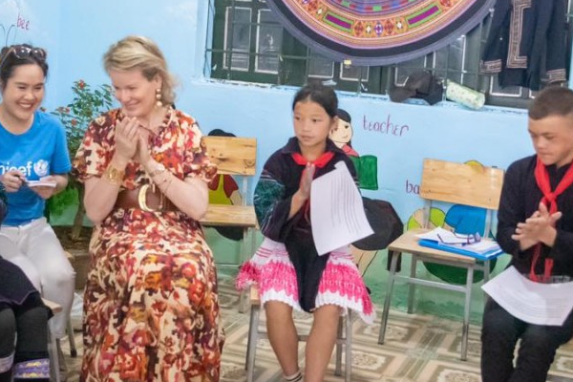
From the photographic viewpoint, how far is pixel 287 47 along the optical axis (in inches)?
200

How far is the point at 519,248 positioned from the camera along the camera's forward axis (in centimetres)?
319

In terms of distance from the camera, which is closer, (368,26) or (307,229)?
(307,229)

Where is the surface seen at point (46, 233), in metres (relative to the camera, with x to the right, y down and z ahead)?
(-0.86, 0.15, 3.50)

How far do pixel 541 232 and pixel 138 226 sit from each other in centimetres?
126

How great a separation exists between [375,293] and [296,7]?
1.47 m

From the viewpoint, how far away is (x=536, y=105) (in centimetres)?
311

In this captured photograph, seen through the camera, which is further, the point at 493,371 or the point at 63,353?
the point at 63,353

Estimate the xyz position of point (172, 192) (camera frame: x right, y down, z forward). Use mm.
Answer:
(-375, 5, 3255)

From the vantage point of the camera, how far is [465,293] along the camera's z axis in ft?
14.4

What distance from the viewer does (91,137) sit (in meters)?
3.31

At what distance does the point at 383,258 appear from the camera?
193 inches

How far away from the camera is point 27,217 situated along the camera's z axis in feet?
11.4

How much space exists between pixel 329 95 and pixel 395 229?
1.25 meters

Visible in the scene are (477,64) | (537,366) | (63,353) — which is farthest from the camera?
(477,64)

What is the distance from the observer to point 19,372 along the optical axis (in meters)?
2.96

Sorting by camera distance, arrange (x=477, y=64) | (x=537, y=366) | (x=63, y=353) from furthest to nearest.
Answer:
(x=477, y=64), (x=63, y=353), (x=537, y=366)

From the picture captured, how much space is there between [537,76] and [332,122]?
1.46 m

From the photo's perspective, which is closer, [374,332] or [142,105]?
[142,105]

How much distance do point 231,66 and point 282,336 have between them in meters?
2.14

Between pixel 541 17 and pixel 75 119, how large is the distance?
86.3 inches

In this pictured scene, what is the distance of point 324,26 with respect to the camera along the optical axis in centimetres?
492

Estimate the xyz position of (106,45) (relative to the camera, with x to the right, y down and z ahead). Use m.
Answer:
(-0.94, -0.76, 5.12)
